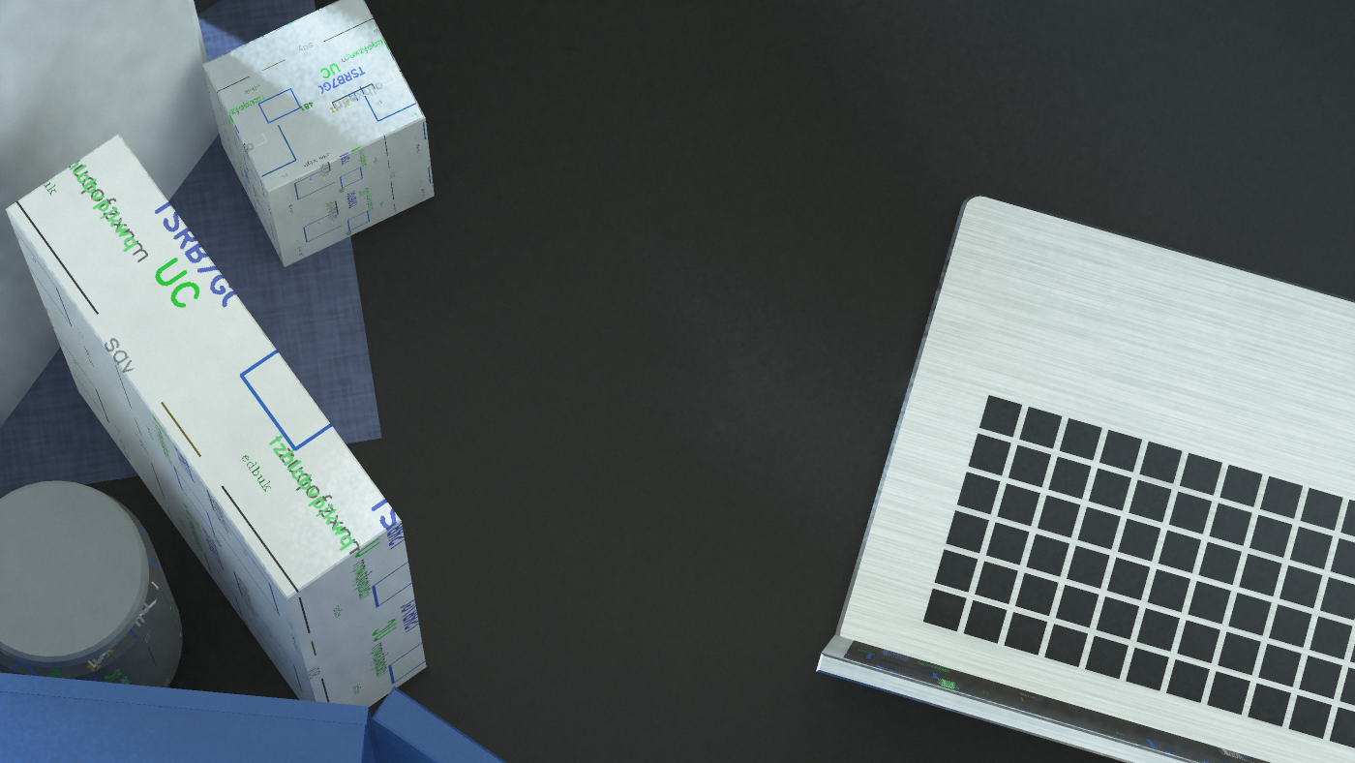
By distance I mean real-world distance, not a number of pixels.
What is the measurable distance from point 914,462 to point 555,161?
0.729ft

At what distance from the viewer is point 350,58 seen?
80.97 inches

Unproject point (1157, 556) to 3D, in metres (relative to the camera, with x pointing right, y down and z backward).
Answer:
(0.218, 0.079, -2.105)

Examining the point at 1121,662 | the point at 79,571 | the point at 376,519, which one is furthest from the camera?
the point at 1121,662

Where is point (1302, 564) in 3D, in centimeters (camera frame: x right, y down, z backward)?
(28.4, 8.3, -210.5)

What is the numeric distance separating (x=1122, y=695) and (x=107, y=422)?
1.553 feet

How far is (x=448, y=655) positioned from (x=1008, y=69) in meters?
0.384

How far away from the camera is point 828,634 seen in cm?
210.5

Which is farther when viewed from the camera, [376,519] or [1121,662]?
[1121,662]

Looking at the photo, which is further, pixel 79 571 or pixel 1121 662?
pixel 1121 662

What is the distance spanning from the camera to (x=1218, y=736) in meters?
2.082

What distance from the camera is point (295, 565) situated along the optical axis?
71.97 inches

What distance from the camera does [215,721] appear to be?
1644 millimetres

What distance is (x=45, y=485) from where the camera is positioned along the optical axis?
1.971 meters

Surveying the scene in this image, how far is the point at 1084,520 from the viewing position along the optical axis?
210.8 cm

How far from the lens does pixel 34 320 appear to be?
207.2cm

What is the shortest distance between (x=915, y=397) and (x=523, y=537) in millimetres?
191
